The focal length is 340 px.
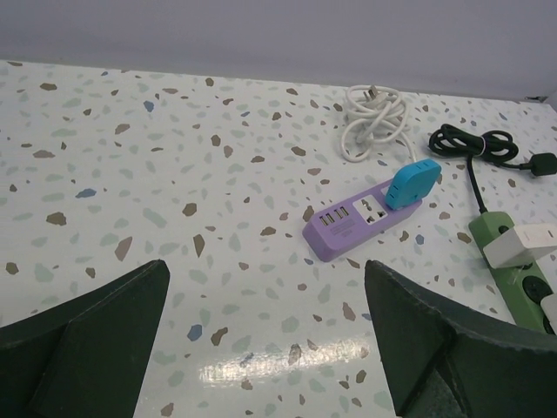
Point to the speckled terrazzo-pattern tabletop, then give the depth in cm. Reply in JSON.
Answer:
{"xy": [175, 174], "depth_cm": 40.0}

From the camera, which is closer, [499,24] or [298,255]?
[298,255]

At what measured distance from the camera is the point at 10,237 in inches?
12.51

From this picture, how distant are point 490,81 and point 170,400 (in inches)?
31.06

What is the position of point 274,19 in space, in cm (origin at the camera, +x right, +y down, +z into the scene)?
(-1.4, -28.4, 49.9)

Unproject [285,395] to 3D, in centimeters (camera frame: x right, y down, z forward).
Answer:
(0.2, 16.3, 29.9)

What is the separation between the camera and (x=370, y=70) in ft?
2.016

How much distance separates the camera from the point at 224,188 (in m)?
0.406

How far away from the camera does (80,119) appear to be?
412 millimetres

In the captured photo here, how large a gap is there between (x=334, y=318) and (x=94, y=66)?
465mm

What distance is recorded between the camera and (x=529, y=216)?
509 mm

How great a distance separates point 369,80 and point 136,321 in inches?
24.56

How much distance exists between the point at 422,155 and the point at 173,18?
41.7cm

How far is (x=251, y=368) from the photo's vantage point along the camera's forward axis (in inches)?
12.01

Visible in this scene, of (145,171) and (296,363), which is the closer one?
(296,363)

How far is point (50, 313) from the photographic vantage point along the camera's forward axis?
8.8 centimetres

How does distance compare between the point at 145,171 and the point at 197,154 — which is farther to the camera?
the point at 197,154

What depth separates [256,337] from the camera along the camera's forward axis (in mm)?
321
